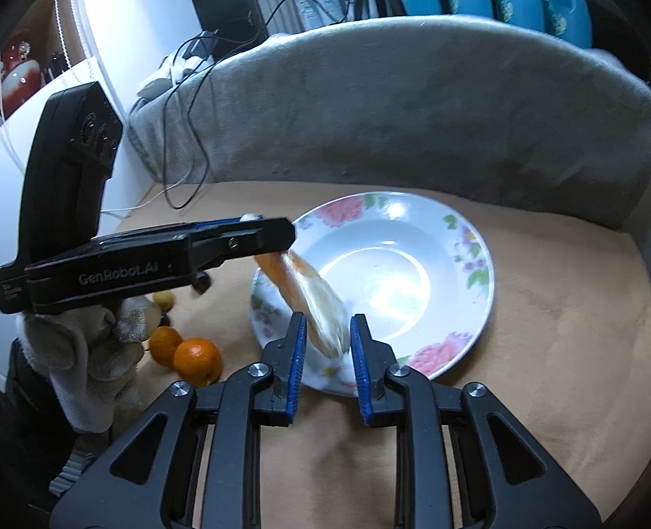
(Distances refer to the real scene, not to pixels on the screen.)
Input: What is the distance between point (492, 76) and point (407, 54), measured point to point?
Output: 0.076m.
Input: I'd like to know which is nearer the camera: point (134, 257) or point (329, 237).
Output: Point (134, 257).
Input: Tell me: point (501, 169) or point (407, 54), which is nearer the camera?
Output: Point (407, 54).
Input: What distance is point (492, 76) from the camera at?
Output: 0.134m.
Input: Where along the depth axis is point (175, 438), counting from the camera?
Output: 0.045m.
